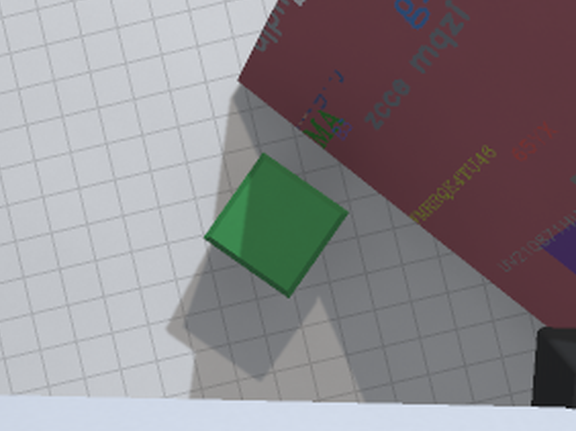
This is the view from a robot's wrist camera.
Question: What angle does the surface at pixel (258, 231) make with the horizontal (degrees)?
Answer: 0°.

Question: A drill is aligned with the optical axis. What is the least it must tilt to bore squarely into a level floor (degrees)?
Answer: 2°.

